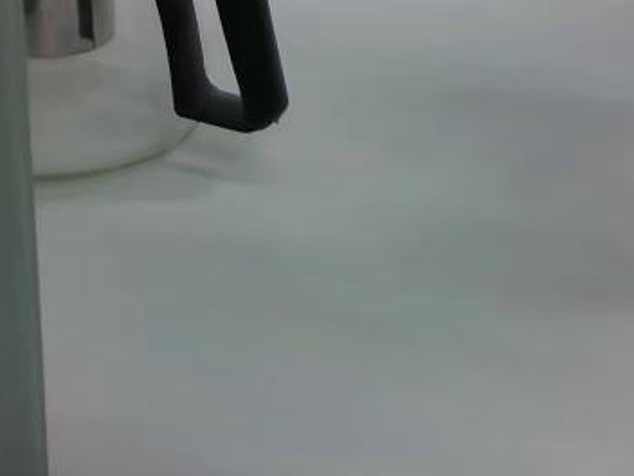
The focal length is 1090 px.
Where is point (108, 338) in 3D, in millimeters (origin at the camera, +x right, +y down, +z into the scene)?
(-60, 29, 312)

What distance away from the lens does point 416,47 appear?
52.3 cm

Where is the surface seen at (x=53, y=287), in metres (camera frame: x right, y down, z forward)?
(-0.081, 0.015, 0.333)

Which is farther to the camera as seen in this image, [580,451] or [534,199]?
[534,199]

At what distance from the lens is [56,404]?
28.6 centimetres

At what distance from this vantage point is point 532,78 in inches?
19.40

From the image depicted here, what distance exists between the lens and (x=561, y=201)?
1.291 ft

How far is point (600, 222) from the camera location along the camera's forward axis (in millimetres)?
380

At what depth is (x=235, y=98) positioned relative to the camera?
15.34 inches

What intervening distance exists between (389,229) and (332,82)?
0.427 feet

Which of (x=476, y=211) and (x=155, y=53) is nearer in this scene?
(x=476, y=211)

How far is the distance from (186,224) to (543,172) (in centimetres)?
13.6

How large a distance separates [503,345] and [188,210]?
0.401 feet

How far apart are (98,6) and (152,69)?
60mm

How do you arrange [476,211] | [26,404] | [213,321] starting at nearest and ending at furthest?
1. [26,404]
2. [213,321]
3. [476,211]

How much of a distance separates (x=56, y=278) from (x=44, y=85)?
0.116m

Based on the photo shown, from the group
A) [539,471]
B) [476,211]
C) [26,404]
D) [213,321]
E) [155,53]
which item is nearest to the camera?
[26,404]

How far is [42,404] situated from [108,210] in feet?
0.526

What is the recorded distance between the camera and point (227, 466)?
0.878 feet

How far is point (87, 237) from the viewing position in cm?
36.0

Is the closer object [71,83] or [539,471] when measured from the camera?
[539,471]

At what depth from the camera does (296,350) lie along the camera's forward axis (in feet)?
1.015

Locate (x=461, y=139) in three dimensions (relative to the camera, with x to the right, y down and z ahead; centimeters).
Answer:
(5.7, -3.9, 43.5)
